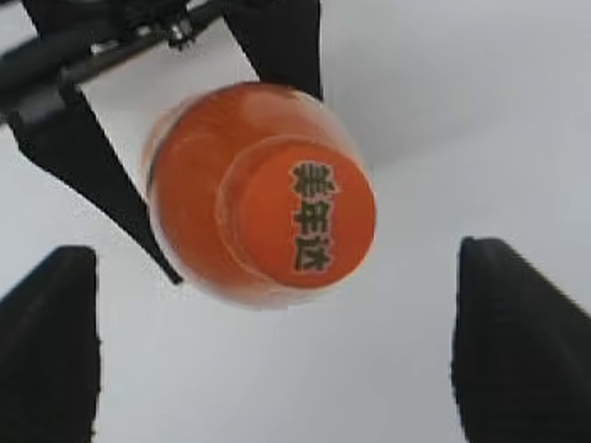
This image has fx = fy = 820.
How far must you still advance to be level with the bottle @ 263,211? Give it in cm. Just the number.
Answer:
4.5
